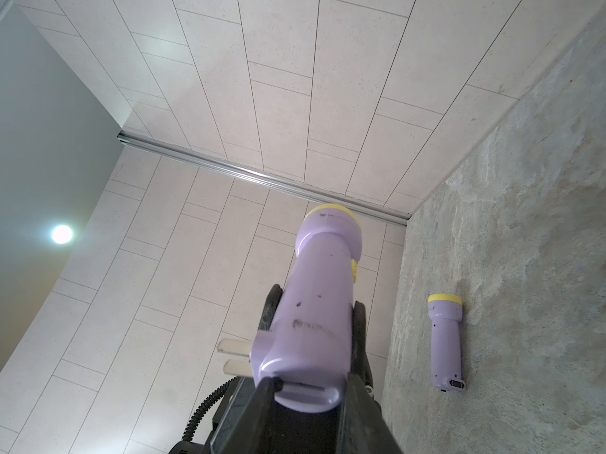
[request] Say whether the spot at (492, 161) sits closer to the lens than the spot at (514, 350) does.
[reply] no
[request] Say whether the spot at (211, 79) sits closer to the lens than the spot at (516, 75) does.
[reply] no
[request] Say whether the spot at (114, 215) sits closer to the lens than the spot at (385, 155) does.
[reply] no
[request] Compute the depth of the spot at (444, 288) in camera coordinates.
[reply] It's roughly 447mm from the lens.
